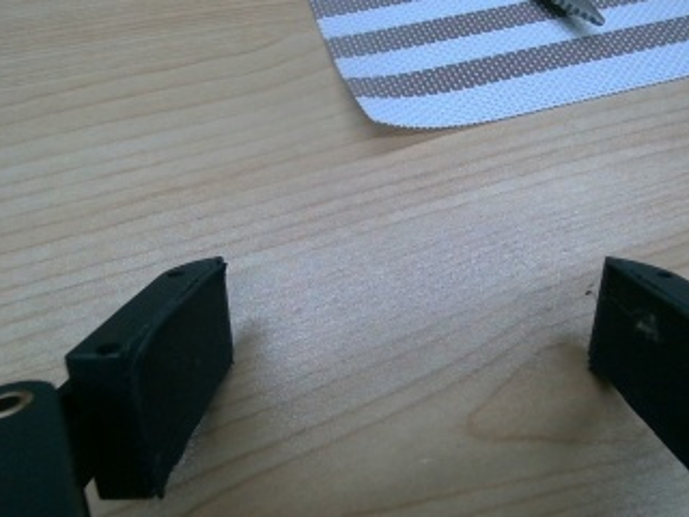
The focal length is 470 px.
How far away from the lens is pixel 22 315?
111 millimetres

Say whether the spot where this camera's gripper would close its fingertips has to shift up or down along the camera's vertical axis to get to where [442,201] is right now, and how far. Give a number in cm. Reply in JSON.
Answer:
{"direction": "up", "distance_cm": 2.3}

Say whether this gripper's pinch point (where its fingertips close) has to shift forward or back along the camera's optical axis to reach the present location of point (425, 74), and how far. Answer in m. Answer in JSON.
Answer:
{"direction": "forward", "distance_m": 0.030}

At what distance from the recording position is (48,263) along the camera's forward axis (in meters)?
0.117

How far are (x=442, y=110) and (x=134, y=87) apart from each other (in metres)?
0.094

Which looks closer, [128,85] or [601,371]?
[601,371]

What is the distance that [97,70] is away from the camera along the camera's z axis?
15.0cm

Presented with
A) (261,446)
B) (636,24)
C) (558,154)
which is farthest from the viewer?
(636,24)

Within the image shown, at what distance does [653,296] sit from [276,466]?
75 millimetres

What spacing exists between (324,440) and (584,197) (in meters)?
0.090

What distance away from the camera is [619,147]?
0.128 metres

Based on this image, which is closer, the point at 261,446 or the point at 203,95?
the point at 261,446

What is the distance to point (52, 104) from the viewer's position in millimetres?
143

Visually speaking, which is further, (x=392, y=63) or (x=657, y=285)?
(x=392, y=63)

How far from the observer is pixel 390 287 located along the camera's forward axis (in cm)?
11.0

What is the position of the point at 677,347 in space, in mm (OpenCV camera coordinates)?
(50, 13, 67)

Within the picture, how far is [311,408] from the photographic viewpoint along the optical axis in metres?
0.098

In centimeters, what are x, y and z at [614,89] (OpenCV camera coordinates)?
(8.2, -5.2, 13.8)

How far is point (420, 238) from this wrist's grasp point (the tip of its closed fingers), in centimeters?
1.4

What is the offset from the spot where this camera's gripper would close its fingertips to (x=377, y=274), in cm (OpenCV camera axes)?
(-0.7, -0.4, -0.1)

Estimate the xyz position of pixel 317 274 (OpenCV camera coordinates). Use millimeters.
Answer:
(-6, 4, 113)

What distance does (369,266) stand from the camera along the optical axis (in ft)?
0.372

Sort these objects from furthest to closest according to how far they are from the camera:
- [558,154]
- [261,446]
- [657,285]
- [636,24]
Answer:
[636,24], [558,154], [261,446], [657,285]

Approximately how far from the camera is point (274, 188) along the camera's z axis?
0.125 m

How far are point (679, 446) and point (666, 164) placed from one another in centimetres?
8.7

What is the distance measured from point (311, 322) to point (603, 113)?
10.5cm

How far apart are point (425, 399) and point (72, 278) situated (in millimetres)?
88
